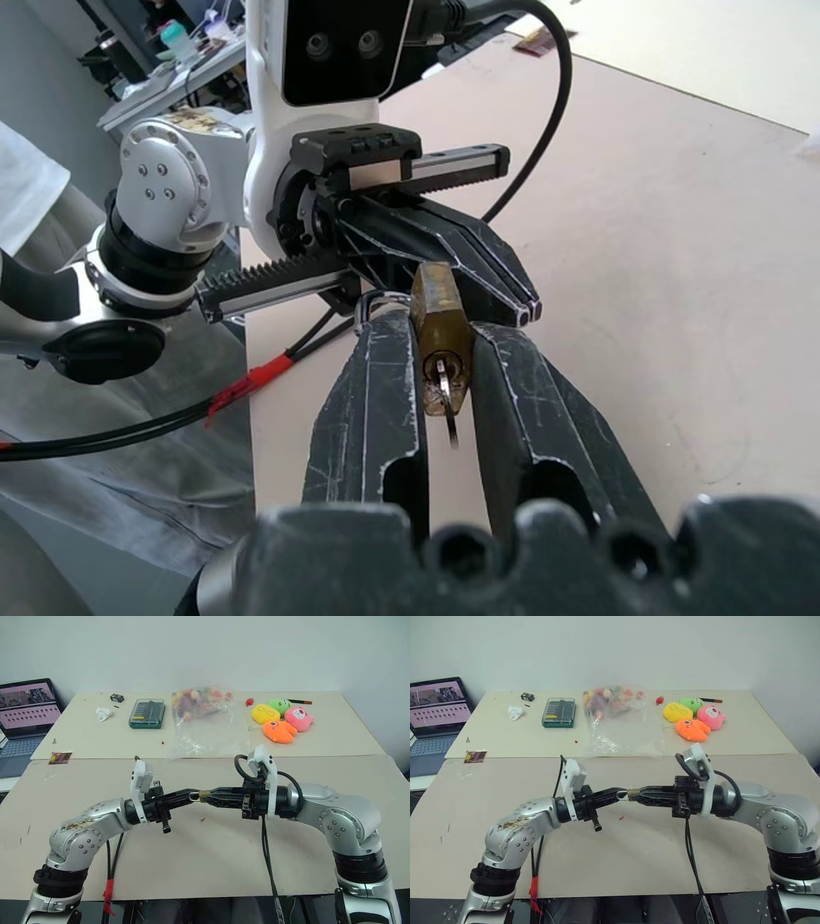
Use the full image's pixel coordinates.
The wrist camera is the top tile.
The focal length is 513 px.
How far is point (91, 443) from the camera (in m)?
0.306
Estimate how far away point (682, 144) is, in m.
0.340
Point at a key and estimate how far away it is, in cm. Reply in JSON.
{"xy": [446, 384], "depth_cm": 9.7}
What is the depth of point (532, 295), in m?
0.121
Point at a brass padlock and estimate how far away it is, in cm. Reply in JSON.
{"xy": [441, 337], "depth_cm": 9.3}
